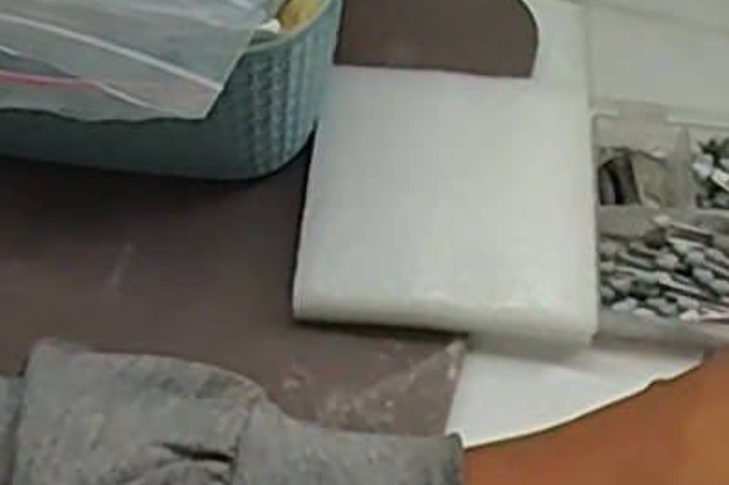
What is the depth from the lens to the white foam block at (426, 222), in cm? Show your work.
Opposite edges: (302, 210), (594, 210)
Physical size across the line of sight ≈ 9.7 cm
Apparent size = 594 − 302 = 292 px
Focal length ≈ 1140 px
Depth = focal length × physical size ÷ apparent size = 1140 × 9.7 ÷ 292 = 37.9 cm
